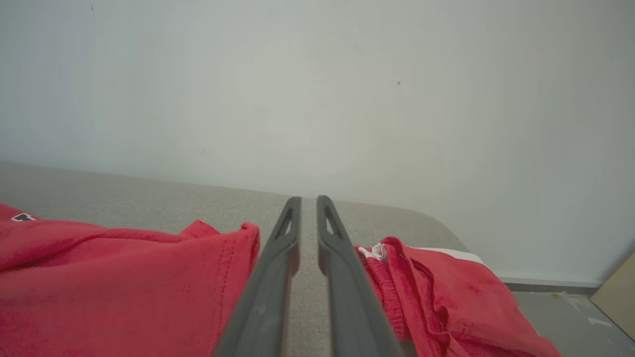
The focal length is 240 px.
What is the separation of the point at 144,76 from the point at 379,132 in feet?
1.599

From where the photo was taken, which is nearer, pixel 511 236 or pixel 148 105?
pixel 148 105

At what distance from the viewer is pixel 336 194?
598mm

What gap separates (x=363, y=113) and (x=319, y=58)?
0.139 metres

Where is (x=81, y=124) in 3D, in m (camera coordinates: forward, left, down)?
(0.492, 0.498, -0.153)

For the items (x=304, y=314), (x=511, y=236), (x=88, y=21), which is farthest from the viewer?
(x=511, y=236)

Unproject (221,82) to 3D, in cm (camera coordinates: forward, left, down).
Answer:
(47.5, 19.0, -22.6)

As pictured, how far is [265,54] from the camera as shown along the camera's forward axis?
0.457 m

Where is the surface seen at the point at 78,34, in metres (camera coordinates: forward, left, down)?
(0.420, 0.442, -0.299)

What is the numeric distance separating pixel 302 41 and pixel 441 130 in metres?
0.348

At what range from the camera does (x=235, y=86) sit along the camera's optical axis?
48.0 centimetres

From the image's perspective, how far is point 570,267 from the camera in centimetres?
76.4

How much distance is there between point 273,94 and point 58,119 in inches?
17.97

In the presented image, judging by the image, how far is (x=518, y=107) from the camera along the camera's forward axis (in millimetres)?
522

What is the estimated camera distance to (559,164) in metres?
0.589

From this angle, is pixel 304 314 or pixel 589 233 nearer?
pixel 304 314

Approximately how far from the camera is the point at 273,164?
55.8 centimetres

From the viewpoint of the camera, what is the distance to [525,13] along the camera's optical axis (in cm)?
44.2

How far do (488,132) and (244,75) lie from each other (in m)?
0.546

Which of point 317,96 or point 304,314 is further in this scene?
point 317,96

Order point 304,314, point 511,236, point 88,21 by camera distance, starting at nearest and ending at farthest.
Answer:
1. point 304,314
2. point 88,21
3. point 511,236

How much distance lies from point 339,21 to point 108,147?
1.790 feet

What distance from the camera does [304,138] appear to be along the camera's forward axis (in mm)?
534
